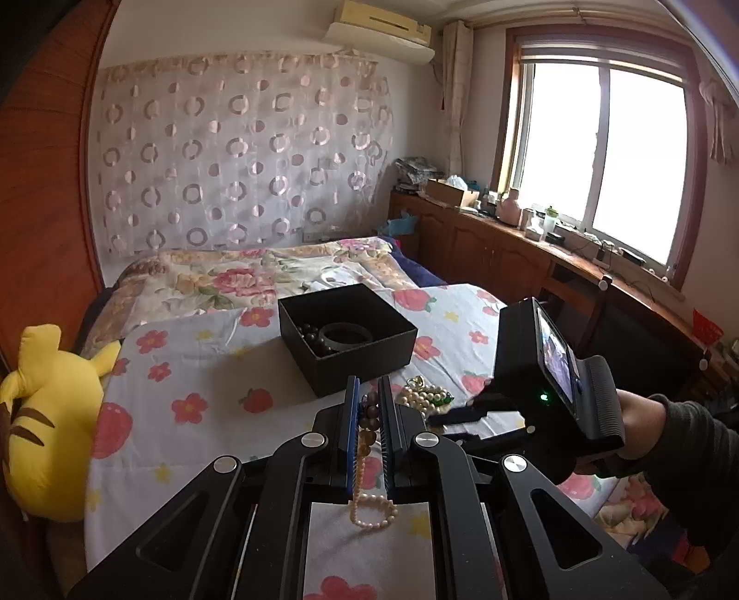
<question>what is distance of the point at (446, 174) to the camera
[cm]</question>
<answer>Its depth is about 204.9 cm.</answer>
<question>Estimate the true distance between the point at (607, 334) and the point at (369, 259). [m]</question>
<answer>That's roughly 1.059 m.</answer>
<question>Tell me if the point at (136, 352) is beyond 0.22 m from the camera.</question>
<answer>Yep.</answer>
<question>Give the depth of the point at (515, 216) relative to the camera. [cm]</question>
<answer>Roughly 154.5 cm.</answer>
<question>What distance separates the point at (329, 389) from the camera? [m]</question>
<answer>Depth: 0.290 m.</answer>
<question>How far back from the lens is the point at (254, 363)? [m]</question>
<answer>Estimated at 0.321 m.</answer>
